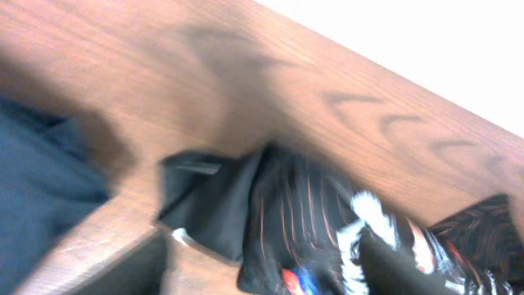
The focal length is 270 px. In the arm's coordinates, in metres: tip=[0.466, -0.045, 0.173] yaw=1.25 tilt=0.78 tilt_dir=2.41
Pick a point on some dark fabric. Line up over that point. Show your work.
Dark fabric: pixel (53, 191)
Where the gripper would land: (193, 223)
Error right in the image ≈ -0.100 m
Error up in the image ≈ 0.022 m
Image right, in the arm's axes = (cos(yaw), sin(yaw)) = (cos(1.25), sin(1.25)) = (0.315, 0.949)
Image up, in the arm's axes = (-sin(yaw), cos(yaw)) = (-0.949, 0.315)
Move = error right × image right + error up × image up = -0.100 × (0.315, 0.949) + 0.022 × (-0.949, 0.315) = (-0.052, -0.088) m
New position = tip + move = (0.466, -0.045) + (-0.052, -0.088) = (0.414, -0.133) m
Length of the move = √((-0.052)² + (-0.088)²) = 0.102 m
Already lined up (within 0.02 m)? 0.102 ≥ 0.02, so no
